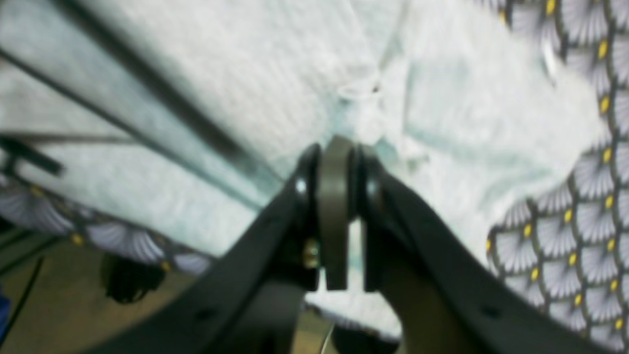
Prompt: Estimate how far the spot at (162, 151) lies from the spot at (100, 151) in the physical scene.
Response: I'd say 2.4 cm.

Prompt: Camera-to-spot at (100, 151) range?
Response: Roughly 15.2 cm.

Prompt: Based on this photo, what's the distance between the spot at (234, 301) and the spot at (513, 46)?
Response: Roughly 14.3 cm.

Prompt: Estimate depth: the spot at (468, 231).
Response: That's 16.2 cm.

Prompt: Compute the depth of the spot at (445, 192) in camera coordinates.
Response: Close to 15.8 cm.

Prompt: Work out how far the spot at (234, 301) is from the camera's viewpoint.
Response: Close to 6.2 cm.

